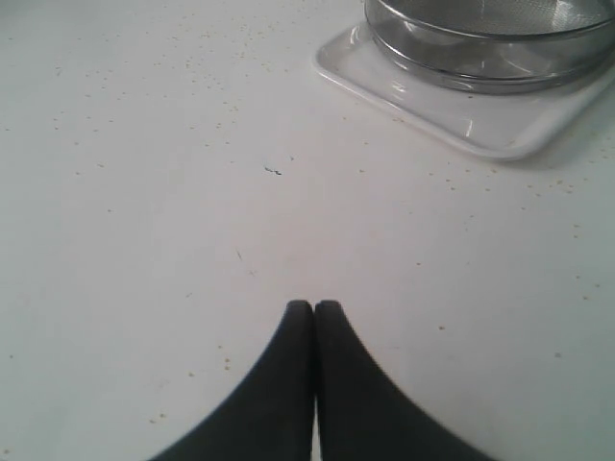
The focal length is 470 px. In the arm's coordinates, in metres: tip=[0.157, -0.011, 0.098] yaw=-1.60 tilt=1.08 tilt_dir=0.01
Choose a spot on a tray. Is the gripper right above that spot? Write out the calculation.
Tray: pixel (480, 130)
Where the gripper would land: (327, 445)
Offset right in the picture: about 0.106 m
Offset up in the picture: about 0.192 m
Picture right, in the arm's axes = (cos(yaw), sin(yaw)) = (cos(-1.60), sin(-1.60)) = (-0.029, -1.000)
Picture up, in the arm's axes = (-sin(yaw), cos(yaw)) = (1.000, -0.029)
Move = offset right * picture right + offset up * picture up = 0.106 * (-0.029, -1.000) + 0.192 * (1.000, -0.029) = (0.189, -0.112) m
New position = tip + move = (0.157, -0.011) + (0.189, -0.112) = (0.346, -0.123) m
Length of the move = sqrt(0.189^2 + (-0.112)^2) = 0.220 m
Lined up (within 0.02 m)? 0.220 >= 0.02, so no
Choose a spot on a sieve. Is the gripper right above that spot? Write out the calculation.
Sieve: pixel (480, 53)
Where the gripper would land: (327, 445)
Offset right in the picture: about 0.107 m
Offset up in the picture: about 0.227 m
Picture right, in the arm's axes = (cos(yaw), sin(yaw)) = (cos(-1.60), sin(-1.60)) = (-0.029, -1.000)
Picture up, in the arm's axes = (-sin(yaw), cos(yaw)) = (1.000, -0.029)
Move = offset right * picture right + offset up * picture up = 0.107 * (-0.029, -1.000) + 0.227 * (1.000, -0.029) = (0.224, -0.114) m
New position = tip + move = (0.157, -0.011) + (0.224, -0.114) = (0.381, -0.125) m
Length of the move = sqrt(0.224^2 + (-0.114)^2) = 0.251 m
Lined up (within 0.02 m)? 0.251 >= 0.02, so no
